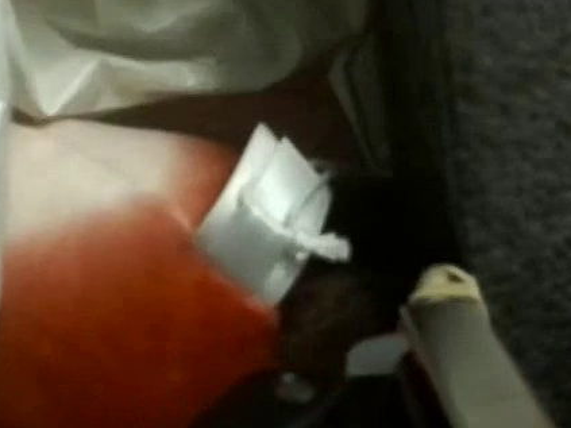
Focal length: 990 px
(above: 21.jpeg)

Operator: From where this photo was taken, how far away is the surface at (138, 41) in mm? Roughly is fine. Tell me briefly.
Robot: Roughly 179 millimetres.
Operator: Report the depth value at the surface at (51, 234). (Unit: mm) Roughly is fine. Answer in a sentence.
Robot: I'd say 170 millimetres.
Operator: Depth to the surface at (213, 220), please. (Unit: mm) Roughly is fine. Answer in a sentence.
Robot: The depth is 170 millimetres.
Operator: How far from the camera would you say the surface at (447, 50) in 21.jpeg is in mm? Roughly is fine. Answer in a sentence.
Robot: Its depth is about 144 millimetres.
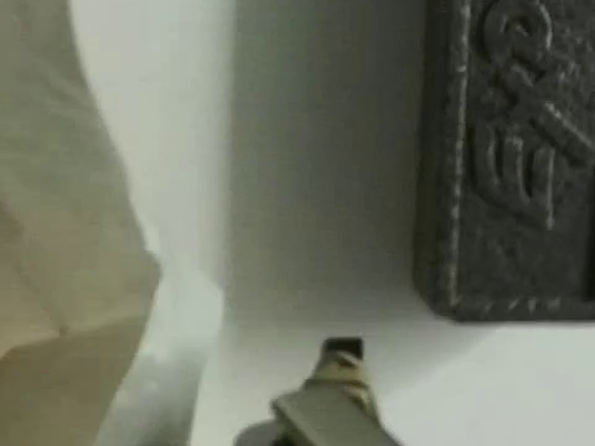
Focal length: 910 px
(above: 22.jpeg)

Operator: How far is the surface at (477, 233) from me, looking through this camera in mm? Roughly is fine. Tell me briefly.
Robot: Around 235 millimetres.
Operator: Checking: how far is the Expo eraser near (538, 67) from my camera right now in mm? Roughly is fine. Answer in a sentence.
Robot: The camera is 227 millimetres from the Expo eraser near (538, 67).
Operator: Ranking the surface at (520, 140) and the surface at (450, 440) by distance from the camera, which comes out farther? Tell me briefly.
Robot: The surface at (450, 440).
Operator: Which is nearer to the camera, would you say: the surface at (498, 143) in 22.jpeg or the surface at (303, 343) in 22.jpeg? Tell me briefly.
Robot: Should be the surface at (498, 143) in 22.jpeg.
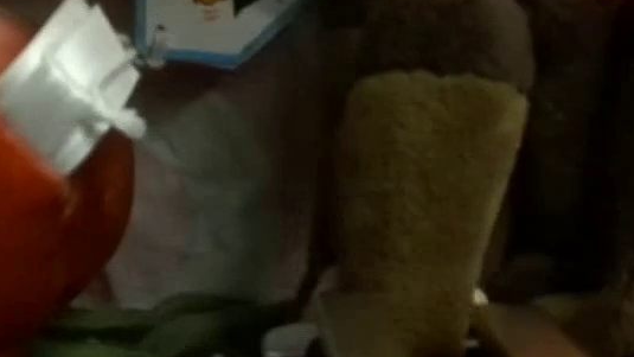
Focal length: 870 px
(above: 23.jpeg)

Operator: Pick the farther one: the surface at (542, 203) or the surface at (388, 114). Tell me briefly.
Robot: Probably the surface at (542, 203).
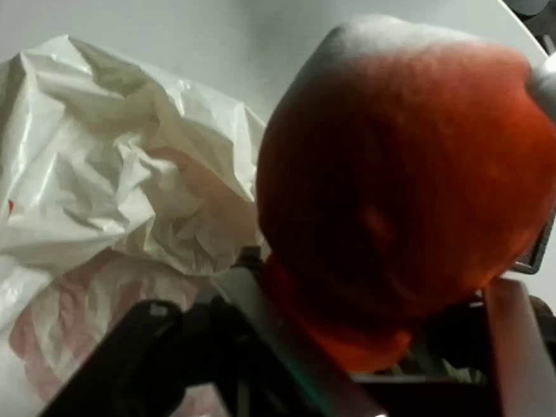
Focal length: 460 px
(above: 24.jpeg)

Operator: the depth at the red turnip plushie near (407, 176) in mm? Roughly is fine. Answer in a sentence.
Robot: The red turnip plushie near (407, 176) sits about 92 millimetres away.
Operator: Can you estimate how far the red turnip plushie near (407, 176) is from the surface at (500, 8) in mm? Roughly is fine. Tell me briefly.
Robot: Roughly 359 millimetres in a straight line.
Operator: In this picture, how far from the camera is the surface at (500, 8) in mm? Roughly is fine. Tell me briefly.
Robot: Somewhere near 381 millimetres.
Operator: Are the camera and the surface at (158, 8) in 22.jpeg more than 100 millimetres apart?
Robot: yes
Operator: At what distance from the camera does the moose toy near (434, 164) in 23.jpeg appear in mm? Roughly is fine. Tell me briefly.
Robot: Estimated at 133 millimetres.
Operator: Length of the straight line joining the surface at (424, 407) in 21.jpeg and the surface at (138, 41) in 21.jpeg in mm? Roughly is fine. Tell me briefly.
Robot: 92 millimetres
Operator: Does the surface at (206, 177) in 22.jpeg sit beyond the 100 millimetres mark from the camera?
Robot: yes
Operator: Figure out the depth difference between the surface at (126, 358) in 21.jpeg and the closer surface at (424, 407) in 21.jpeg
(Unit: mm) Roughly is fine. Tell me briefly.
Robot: Looks like 54 millimetres.
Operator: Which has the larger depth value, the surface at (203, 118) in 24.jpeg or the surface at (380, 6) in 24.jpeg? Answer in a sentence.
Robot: I'd go with the surface at (380, 6) in 24.jpeg.
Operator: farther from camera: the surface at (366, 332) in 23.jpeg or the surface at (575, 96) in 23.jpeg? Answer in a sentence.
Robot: The surface at (575, 96) in 23.jpeg is more distant.
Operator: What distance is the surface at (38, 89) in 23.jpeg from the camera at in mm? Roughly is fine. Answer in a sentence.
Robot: I'd say 133 millimetres.
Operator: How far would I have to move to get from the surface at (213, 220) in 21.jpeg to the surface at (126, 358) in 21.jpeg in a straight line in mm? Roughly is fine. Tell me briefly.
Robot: Roughly 27 millimetres.
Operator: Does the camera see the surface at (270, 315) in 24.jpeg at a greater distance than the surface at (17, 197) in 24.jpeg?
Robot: no
